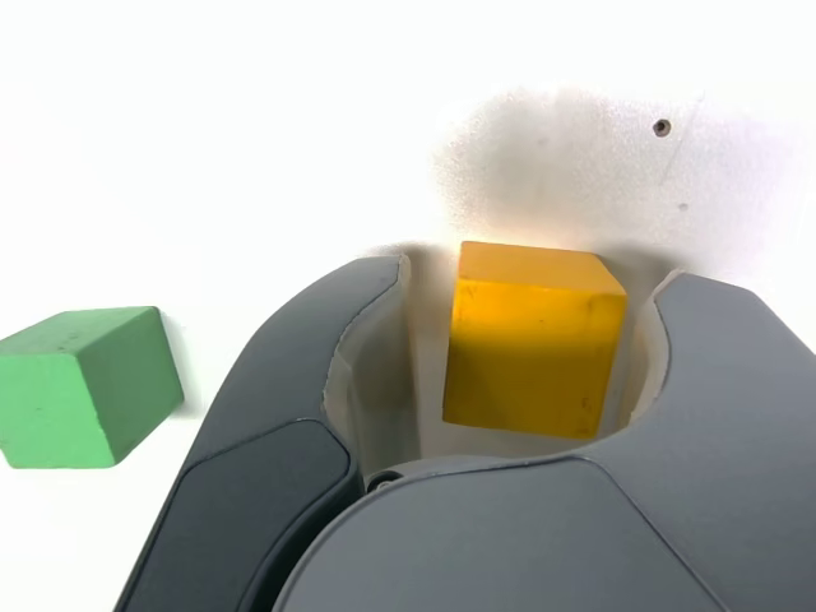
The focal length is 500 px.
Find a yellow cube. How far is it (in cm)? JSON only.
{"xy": [533, 337], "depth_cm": 12.0}
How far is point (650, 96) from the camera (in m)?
0.133
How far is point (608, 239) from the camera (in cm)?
14.7
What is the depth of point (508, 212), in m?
0.149
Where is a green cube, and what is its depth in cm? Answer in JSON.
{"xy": [87, 386], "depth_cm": 14.5}
